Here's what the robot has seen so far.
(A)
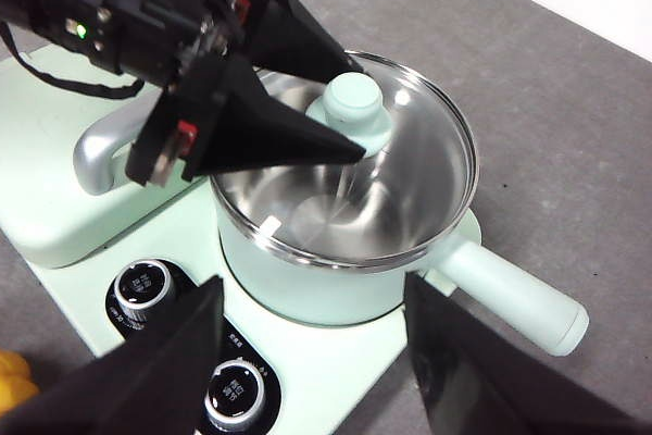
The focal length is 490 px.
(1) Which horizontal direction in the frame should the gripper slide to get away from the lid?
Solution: left
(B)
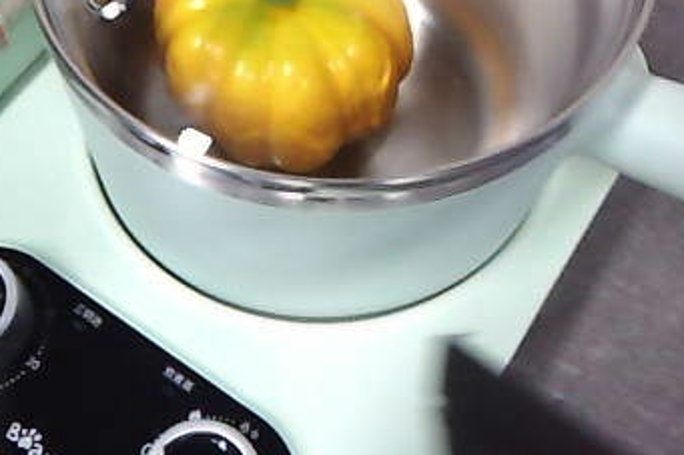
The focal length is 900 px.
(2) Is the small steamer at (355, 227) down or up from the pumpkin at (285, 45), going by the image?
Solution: down
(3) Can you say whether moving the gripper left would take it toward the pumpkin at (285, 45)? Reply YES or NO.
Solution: NO
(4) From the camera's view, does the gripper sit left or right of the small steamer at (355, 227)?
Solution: left
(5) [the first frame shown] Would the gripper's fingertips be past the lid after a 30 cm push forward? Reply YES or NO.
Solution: YES
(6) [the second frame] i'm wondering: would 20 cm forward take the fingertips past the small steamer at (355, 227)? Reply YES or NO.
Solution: YES
